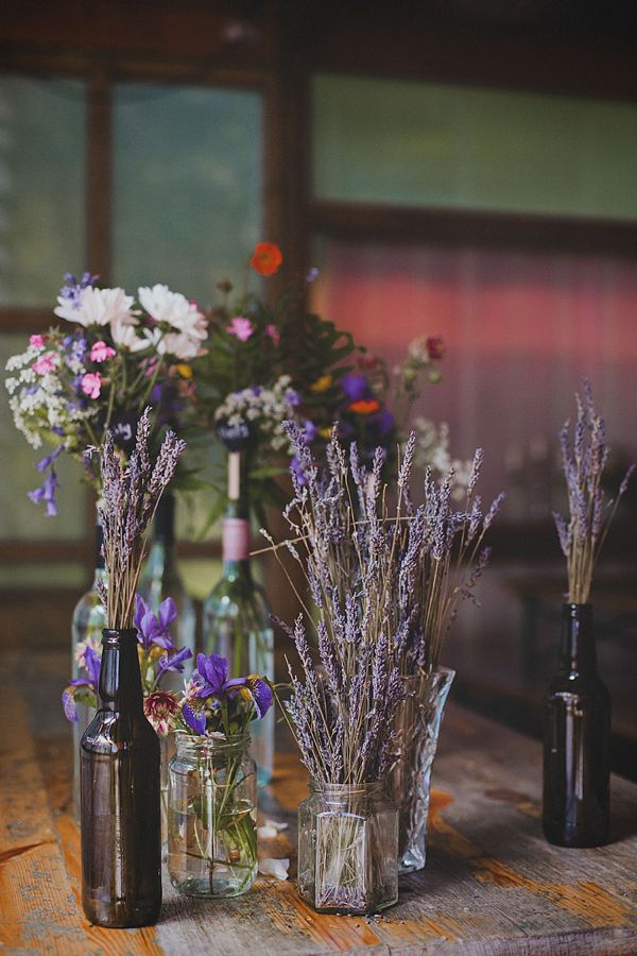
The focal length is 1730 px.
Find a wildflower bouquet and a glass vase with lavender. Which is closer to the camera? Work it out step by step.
Wildflower bouquet: at (268, 374), depth ~ 176.4 cm
Glass vase with lavender: at (343, 680), depth ~ 129.7 cm
Compare the depths: 129.7 < 176.4
Closer: glass vase with lavender
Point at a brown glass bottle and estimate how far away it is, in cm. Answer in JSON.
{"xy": [120, 798], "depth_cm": 126.7}
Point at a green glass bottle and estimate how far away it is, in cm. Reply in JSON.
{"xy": [241, 611], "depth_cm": 167.7}
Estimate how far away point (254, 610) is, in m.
1.682
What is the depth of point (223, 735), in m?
1.319
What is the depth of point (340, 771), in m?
1.295
